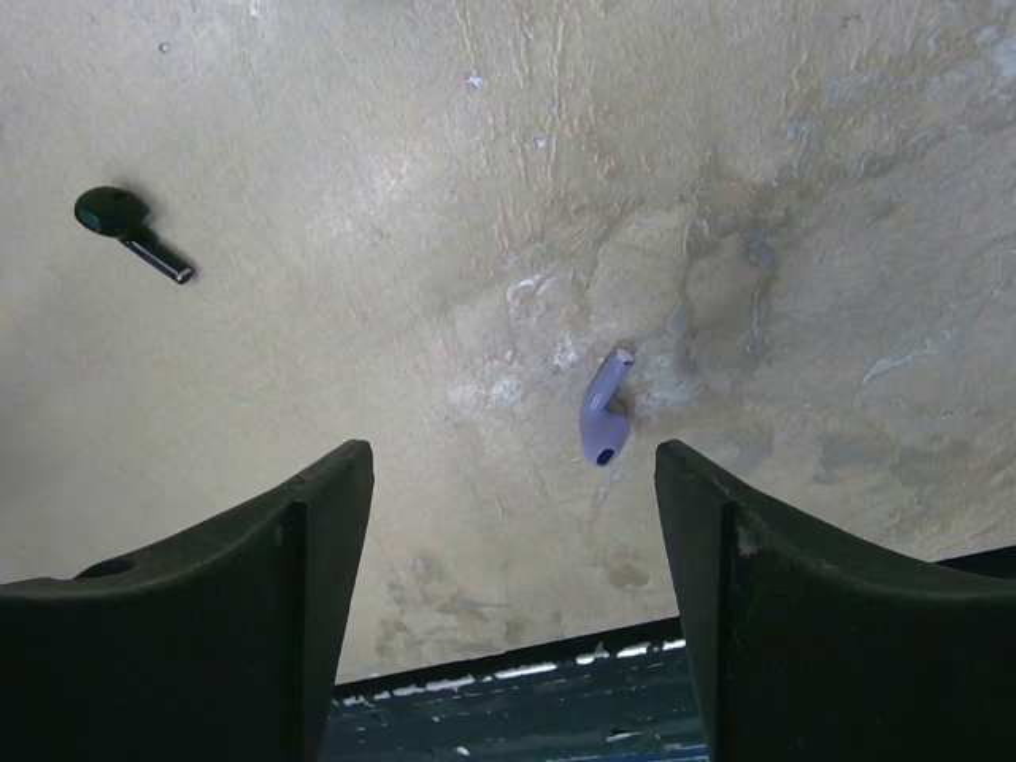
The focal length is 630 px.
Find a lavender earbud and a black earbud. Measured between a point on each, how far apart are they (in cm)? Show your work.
Lavender earbud: pixel (605, 429), depth ≈ 17.0 cm
Black earbud: pixel (115, 213), depth ≈ 17.0 cm
Difference across the image ≈ 14.7 cm
Depth difference = 17.0 - 17.0 = 0.0 cm
Distance = √(difference across the image² + depth difference²) = √(14.7² + 0.0²) = 14.7 cm
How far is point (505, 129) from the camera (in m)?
0.14
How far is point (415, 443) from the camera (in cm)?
20.2
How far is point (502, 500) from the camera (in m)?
0.21
